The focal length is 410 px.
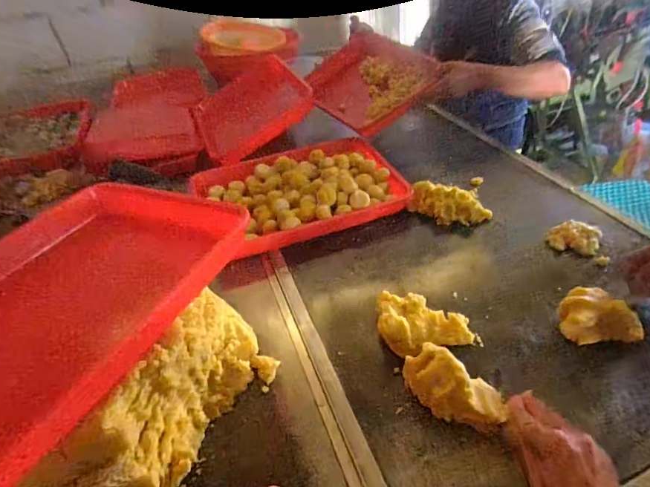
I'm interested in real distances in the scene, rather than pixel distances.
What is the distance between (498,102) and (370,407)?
979mm

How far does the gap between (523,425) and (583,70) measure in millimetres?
1820

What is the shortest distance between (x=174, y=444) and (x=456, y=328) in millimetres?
364

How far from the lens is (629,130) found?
1874 millimetres

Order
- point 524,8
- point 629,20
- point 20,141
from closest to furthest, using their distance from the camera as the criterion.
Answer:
point 524,8
point 20,141
point 629,20

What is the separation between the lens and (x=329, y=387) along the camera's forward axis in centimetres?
52.7

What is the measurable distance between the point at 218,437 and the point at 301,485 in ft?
0.393

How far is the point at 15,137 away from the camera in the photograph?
1.289 m

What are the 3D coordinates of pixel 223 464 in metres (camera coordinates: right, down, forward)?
(-0.115, 0.254, 0.482)

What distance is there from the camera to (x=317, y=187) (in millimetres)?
789

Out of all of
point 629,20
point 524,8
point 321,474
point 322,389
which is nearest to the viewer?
point 321,474

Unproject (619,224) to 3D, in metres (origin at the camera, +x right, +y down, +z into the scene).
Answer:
(0.509, -0.033, 0.682)

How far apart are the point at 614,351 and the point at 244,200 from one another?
667 millimetres

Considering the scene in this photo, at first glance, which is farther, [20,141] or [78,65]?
[78,65]

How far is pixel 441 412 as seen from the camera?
0.462 m

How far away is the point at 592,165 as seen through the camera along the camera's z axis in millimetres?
1817

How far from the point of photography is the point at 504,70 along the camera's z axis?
1.040m

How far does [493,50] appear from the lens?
104.7 centimetres

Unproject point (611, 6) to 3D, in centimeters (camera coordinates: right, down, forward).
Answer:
(135.1, -112.1, 186.5)

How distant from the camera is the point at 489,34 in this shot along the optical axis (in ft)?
3.449

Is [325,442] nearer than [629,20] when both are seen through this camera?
Yes

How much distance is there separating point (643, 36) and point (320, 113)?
1.450 meters

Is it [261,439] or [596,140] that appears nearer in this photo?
[261,439]
